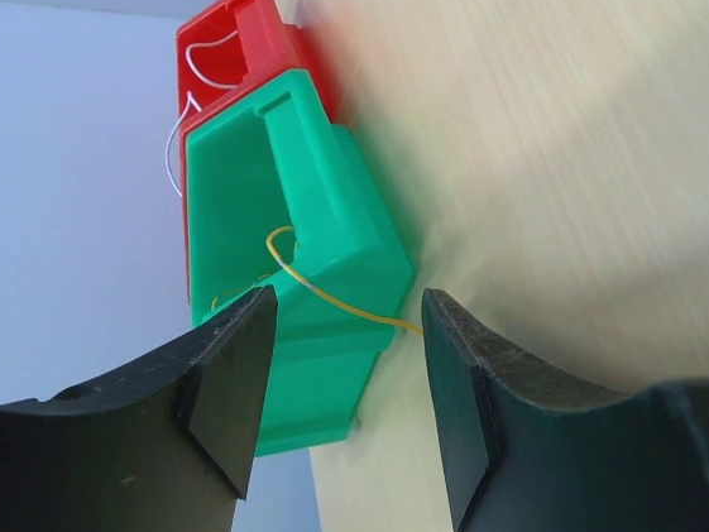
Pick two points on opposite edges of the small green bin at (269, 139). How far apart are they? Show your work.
Real span ~ 15.8 cm
Edge pixels: (218, 116), (356, 406)
Span in pixels = sqrt((356 - 218)**2 + (406 - 116)**2) = 321 px
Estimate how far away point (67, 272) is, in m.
0.429
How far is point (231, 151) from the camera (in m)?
0.233
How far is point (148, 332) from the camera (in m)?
0.427
